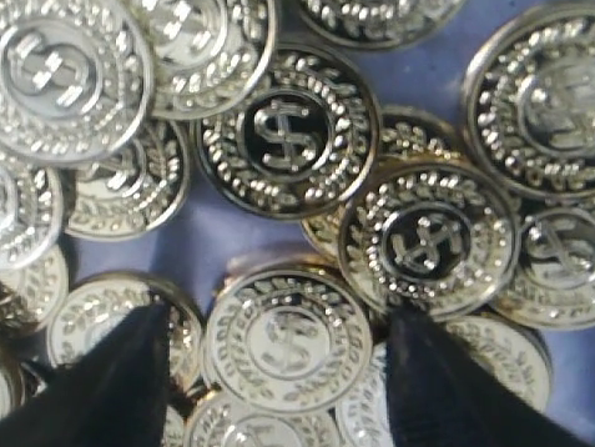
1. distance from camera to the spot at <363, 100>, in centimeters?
approximately 10.3 centimeters
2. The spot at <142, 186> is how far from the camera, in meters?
approximately 0.112 meters
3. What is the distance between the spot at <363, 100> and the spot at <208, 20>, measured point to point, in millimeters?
approximately 29 millimeters
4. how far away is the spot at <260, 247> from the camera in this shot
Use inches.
approximately 4.7 inches
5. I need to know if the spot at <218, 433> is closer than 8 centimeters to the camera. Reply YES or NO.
NO
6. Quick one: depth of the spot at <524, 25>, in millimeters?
approximately 99 millimeters
